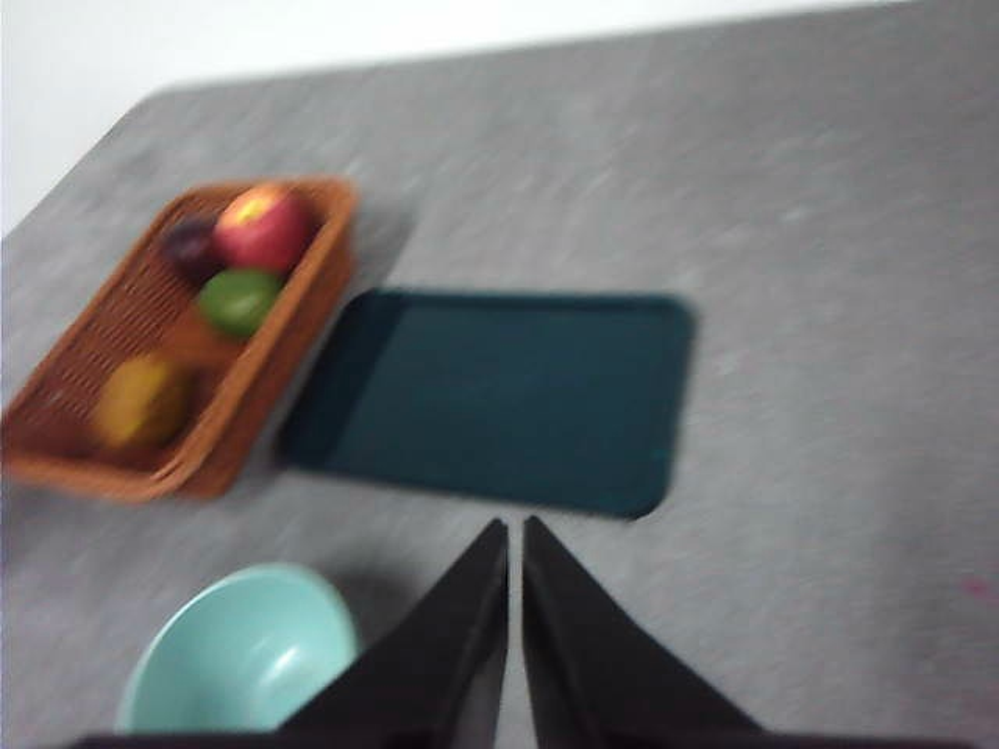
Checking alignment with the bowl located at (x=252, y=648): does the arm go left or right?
Left.
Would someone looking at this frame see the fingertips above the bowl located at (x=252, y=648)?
Yes.
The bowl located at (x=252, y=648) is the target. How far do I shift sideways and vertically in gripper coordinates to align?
Left 13.9 centimetres, then down 20.2 centimetres.
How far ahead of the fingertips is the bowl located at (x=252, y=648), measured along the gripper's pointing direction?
About 19.5 centimetres.
